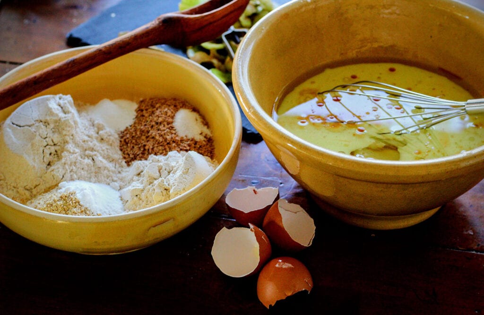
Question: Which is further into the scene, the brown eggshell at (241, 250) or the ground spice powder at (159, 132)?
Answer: ground spice powder

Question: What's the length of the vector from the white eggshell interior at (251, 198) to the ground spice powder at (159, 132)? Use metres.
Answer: 0.111

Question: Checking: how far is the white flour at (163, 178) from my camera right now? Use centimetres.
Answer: 58.8

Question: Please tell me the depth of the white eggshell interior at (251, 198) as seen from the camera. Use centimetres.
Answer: 60.1

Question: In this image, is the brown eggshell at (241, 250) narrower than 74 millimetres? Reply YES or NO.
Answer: YES

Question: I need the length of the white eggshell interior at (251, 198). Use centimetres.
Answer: 4.3

